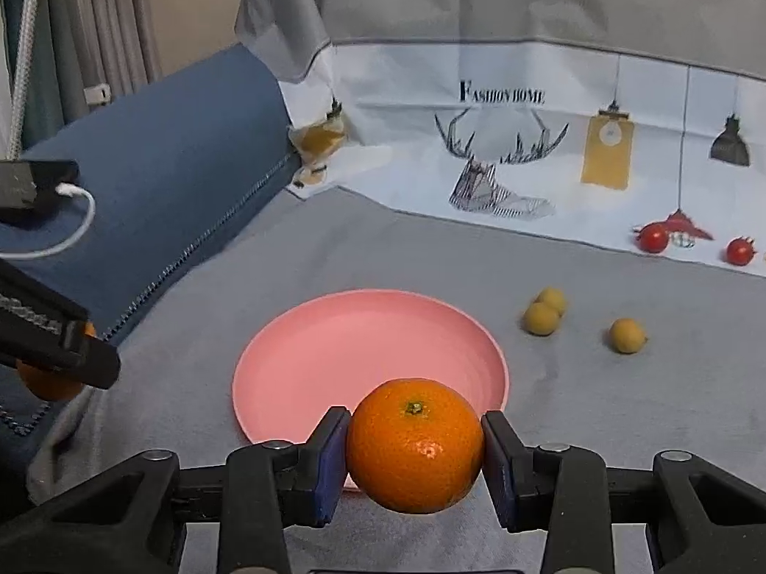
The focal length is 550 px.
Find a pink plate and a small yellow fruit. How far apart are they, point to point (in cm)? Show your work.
Pink plate: pixel (326, 352), depth ≈ 43.8 cm
Small yellow fruit: pixel (628, 335), depth ≈ 43.5 cm
Offset in the image plane ≈ 24.9 cm
Depth offset = 43.8 − 43.5 = 0.3 cm
Distance = √(offset in the image plane² + depth offset²) = √(24.9² + 0.3²) = 24.9 cm
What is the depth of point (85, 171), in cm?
41.5
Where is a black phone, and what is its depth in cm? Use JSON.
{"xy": [15, 193], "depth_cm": 34.0}
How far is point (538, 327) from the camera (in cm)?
46.4
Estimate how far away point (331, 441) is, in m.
0.116
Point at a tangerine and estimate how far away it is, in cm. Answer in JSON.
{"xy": [416, 438], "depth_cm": 12.1}
